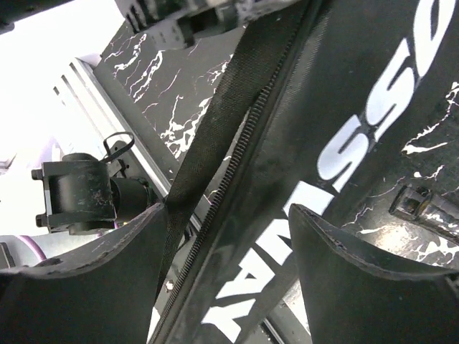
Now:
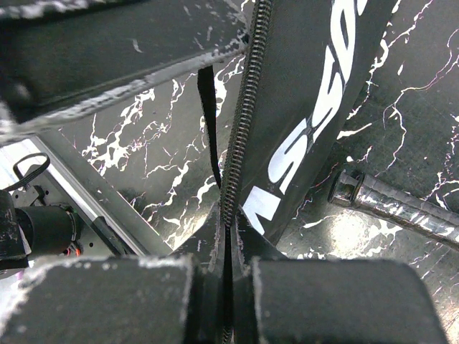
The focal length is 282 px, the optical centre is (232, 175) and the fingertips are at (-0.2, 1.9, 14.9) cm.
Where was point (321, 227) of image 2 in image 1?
[376, 234]
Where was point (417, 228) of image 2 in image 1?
out of view
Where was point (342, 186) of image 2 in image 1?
[407, 200]
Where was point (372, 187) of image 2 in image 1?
[440, 206]
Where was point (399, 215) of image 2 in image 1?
out of view
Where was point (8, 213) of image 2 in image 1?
[108, 183]
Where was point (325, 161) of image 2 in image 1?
[391, 172]
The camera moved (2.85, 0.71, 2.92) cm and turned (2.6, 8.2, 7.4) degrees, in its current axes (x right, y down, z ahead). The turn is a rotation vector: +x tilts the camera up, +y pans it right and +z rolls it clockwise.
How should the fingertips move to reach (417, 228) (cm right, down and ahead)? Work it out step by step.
Match in image 1: out of view, so can't triangulate
Depth by eye ≈ 21.0 cm
Right of the camera ≈ 14.0 cm
Down from the camera ≈ 4.1 cm
Offset = (right, down, depth) - fingertips = (14.0, 4.1, 21.0) - (-0.2, 1.9, 14.9) = (14.2, 2.2, 6.1) cm
Would closing now pinch that exact spot? no
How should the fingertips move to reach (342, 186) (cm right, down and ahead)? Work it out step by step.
Match in image 1: (407, 200)
Lens distortion: small, but there's too little parallax to triangulate reliably
Depth by eye ≈ 24.5 cm
Right of the camera = (x - centre x) * depth / focal length = (342 - 232) * 24.5 / 282 = 9.6 cm
Down from the camera = (y - centre y) * depth / focal length = (186 - 175) * 24.5 / 282 = 1.0 cm
Offset = (right, down, depth) - fingertips = (9.6, 1.0, 24.5) - (-0.2, 1.9, 14.9) = (9.8, -0.9, 9.6) cm
Would closing now pinch that exact spot? no
